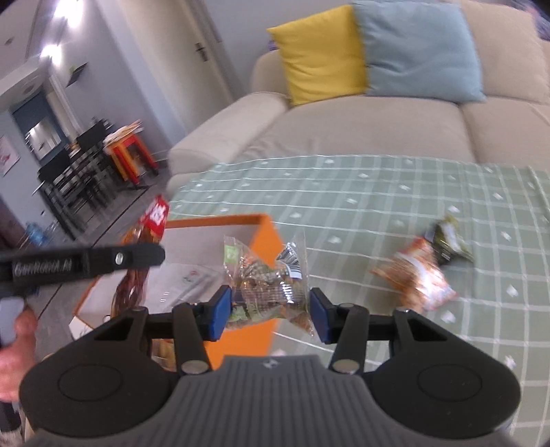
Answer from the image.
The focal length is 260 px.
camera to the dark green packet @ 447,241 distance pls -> 291 millimeters
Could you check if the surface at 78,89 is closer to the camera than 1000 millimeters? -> No
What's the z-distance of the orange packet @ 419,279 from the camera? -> 241 millimeters
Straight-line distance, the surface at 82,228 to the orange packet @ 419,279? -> 3141 millimeters
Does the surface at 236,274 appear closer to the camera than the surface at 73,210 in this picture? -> Yes
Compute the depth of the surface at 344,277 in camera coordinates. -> 344 millimeters
